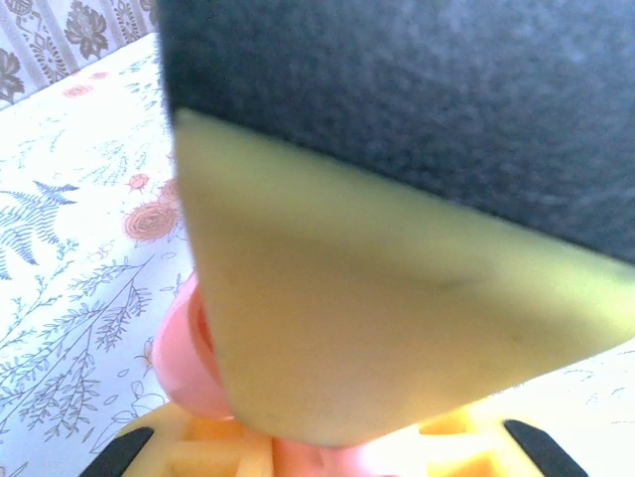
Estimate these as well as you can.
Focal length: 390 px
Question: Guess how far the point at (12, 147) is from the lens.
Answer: 15.0 inches

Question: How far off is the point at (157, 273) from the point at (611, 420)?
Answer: 11.5 inches

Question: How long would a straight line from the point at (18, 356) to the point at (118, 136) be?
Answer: 9.5 inches

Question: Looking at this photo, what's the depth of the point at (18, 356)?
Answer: 9.2 inches

